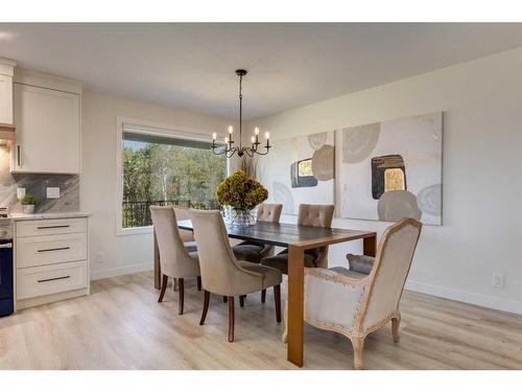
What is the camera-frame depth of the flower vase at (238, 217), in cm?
334.8
